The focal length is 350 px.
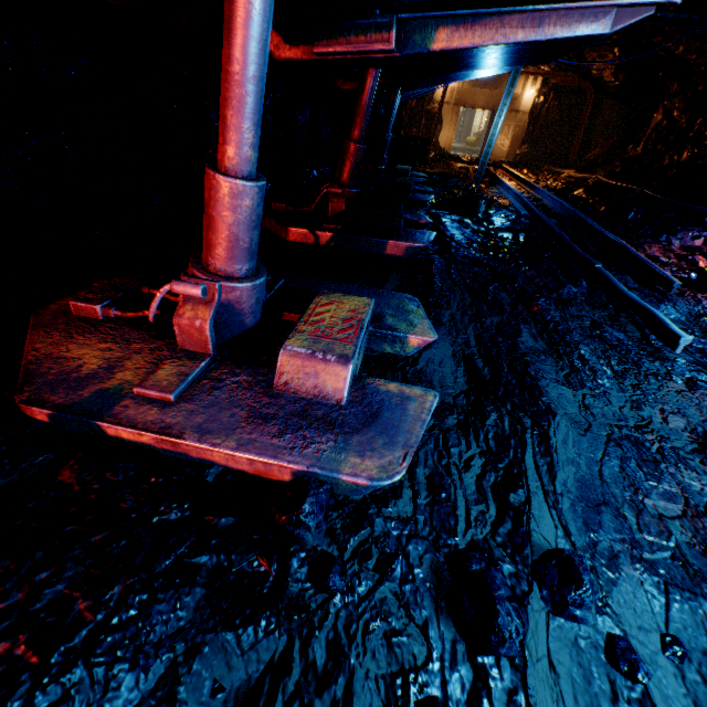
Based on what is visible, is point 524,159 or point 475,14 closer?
point 475,14

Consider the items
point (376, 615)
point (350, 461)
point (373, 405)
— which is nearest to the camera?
point (376, 615)

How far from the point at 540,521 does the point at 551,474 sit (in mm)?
274

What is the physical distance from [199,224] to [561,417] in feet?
12.9

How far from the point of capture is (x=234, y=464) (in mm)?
1346

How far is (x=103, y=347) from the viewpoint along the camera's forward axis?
175 cm

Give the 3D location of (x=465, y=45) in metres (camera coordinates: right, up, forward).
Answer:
(0.88, 2.43, 2.79)

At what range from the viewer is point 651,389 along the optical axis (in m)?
2.24

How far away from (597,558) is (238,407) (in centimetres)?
148

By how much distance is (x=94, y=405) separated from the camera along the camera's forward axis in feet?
4.68

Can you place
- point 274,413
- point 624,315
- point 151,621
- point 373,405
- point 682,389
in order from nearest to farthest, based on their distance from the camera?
point 151,621
point 274,413
point 373,405
point 682,389
point 624,315

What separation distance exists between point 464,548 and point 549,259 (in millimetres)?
4450

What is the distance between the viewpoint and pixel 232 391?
1577 mm

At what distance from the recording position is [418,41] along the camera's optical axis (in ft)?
9.27

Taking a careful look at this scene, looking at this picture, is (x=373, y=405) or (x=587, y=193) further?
(x=587, y=193)

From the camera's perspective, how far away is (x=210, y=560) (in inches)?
42.1

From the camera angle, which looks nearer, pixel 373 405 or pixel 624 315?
pixel 373 405

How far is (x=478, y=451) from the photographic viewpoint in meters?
1.61

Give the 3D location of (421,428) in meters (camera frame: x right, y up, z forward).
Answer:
(0.29, -0.32, 1.51)

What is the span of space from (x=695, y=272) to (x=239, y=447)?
20.2ft

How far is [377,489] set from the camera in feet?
4.48

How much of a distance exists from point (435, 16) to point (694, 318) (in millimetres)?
3534

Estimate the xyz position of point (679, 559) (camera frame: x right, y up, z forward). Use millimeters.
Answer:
(1220, -770, 1321)
